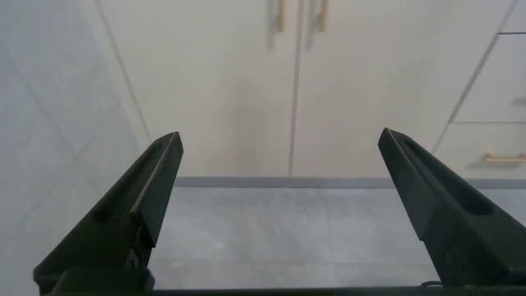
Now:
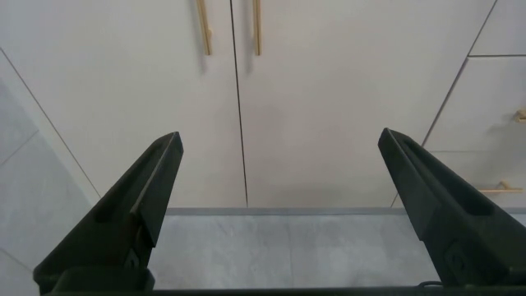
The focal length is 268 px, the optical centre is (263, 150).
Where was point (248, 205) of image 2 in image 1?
[291, 175]
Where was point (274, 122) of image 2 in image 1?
[326, 93]
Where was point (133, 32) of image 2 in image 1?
[219, 12]
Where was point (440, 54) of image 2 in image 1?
[474, 33]
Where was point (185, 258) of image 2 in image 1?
[232, 223]
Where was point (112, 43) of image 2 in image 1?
[199, 21]
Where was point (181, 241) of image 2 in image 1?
[227, 208]
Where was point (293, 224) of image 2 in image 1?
[327, 196]
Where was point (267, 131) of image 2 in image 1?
[319, 101]
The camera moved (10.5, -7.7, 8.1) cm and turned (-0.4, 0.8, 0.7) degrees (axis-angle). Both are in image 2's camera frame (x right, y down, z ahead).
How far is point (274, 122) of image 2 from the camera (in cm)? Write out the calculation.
Same point in image 1: (326, 93)
Lens distortion: small
Without the rotation = (326, 93) rotated by (0.4, -0.8, -0.7) degrees = (321, 90)
Shift in x = 321 − 274 = 47 px
Pixels from centre = 321 − 263 = 58 px
Depth = (focal length × move right − pixels from centre × move ahead) / shift = (268 × 10.5 − 58 × 8.1) / 47 = (2814 − 469.8) / 47 = 2344.2 / 47 = 49.9 cm
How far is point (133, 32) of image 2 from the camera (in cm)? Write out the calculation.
Same point in image 1: (219, 12)
Lens distortion: small
Without the rotation = (219, 12) rotated by (0.4, -0.8, -0.7) degrees = (213, 10)
Shift in x = 213 − 133 = 80 px
Pixels from centre = 213 − 263 = -50 px
Depth = (focal length × move right − pixels from centre × move ahead) / shift = (268 × 10.5 − (-50) × 8.1) / 80 = (2814 − (-405)) / 80 = 3219 / 80 = 40.2 cm
